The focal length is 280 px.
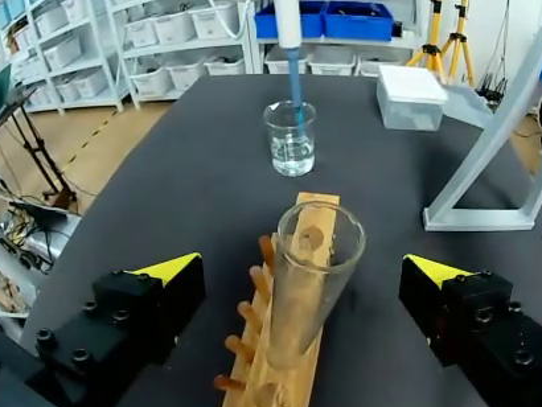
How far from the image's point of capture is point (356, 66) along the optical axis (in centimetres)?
167.2

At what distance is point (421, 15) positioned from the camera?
1.477m

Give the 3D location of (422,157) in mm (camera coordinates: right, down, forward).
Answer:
(223, -63, 366)

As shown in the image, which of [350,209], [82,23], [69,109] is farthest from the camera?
[69,109]

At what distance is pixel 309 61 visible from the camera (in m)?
1.710

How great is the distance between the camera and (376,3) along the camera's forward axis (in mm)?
1580

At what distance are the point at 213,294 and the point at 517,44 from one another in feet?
9.150

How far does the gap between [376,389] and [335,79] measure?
1.886ft

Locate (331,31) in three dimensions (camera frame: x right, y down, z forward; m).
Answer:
(0.337, -1.007, 1.385)

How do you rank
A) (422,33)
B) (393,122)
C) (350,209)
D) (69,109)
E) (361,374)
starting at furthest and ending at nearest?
(69,109), (422,33), (393,122), (350,209), (361,374)

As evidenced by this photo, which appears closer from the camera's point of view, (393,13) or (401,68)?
(401,68)

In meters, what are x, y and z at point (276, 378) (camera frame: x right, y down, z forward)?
(0.000, 0.106, 0.144)

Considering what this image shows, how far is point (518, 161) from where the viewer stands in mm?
325

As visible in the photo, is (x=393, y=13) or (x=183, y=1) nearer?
(x=393, y=13)

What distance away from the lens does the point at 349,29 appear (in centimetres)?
135.0

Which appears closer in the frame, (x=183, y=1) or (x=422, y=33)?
(x=422, y=33)

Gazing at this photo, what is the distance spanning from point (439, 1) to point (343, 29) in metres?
0.613

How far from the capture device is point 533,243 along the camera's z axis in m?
0.234

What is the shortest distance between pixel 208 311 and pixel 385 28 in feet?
5.502

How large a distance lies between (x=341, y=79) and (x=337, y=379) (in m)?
0.564

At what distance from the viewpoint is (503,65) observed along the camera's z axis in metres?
1.564

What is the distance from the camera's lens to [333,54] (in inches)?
68.18

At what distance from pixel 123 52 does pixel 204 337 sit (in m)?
2.415
